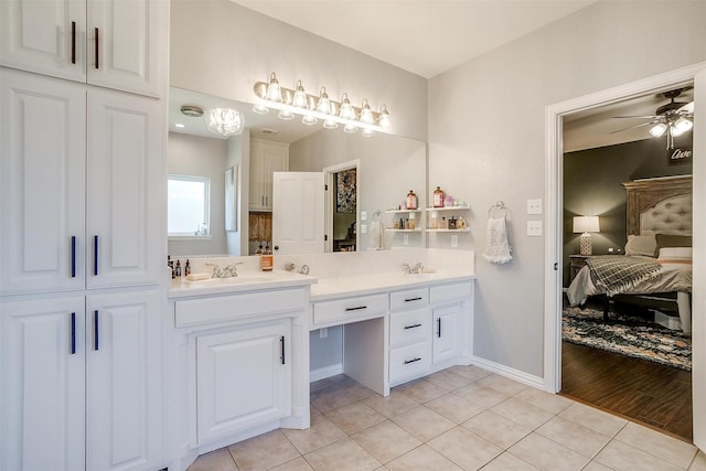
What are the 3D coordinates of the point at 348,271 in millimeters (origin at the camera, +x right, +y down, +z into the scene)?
(-42, 306, 2914)

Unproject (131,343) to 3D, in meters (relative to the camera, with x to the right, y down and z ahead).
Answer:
(-0.98, 0.48, 1.54)

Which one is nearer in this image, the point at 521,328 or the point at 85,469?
the point at 85,469

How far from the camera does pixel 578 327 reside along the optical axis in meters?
4.25

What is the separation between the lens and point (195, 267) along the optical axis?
220 centimetres

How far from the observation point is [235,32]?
2.30 metres

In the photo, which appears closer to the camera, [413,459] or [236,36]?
[413,459]

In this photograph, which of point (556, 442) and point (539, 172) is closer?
point (556, 442)

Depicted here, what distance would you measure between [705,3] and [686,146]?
4.23 metres

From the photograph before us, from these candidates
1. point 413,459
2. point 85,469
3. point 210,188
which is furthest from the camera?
point 210,188

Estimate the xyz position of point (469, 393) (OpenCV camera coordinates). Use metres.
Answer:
(0.86, 1.16, 2.56)

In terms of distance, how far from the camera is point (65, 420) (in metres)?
1.42

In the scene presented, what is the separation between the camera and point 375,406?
236 cm

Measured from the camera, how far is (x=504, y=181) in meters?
2.84

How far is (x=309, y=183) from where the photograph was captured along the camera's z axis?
266 cm

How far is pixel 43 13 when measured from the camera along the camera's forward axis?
1362 millimetres

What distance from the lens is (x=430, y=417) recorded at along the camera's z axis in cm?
222

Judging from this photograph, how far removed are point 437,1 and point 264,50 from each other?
121 centimetres

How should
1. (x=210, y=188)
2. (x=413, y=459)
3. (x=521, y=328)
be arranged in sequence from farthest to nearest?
(x=521, y=328) > (x=210, y=188) > (x=413, y=459)

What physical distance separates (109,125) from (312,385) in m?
2.14

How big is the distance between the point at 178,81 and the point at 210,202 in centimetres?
75

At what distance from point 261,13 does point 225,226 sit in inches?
58.7

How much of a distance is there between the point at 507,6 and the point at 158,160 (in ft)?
7.89
